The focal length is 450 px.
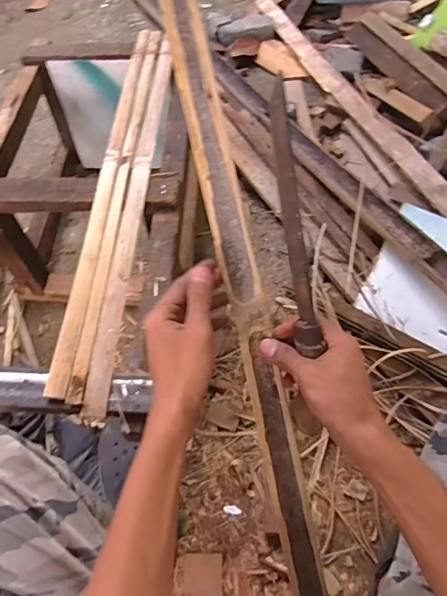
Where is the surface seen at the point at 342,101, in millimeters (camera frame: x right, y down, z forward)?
(340, -565, 1257)

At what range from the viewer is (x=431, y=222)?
100.1cm

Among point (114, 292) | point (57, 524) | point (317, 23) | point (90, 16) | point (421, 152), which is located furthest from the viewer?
point (90, 16)

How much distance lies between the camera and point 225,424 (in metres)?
0.944

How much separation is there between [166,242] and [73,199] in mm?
179

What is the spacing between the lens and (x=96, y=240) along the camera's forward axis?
683 millimetres

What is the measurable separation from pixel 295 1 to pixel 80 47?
95.2 cm

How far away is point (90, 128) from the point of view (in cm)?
110.6

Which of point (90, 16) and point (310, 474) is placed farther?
point (90, 16)

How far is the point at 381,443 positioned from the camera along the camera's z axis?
411 mm

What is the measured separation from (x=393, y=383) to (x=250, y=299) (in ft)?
1.857

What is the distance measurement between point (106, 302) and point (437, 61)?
3.504 feet

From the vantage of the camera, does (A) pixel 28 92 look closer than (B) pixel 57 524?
No

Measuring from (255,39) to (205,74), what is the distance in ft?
3.993

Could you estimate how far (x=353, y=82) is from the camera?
4.153 ft

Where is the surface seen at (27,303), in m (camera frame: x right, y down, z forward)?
(-0.458, 0.011, 1.036)

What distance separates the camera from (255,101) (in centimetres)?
124.8

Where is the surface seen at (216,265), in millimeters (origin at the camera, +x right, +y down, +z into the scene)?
(-7, -35, 459)

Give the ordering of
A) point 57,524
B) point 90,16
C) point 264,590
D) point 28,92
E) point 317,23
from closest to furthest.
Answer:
point 57,524 < point 264,590 < point 28,92 < point 317,23 < point 90,16

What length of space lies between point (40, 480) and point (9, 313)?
687 millimetres

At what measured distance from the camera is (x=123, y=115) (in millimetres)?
819

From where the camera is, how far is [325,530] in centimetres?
84.7

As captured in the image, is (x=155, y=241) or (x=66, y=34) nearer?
(x=155, y=241)
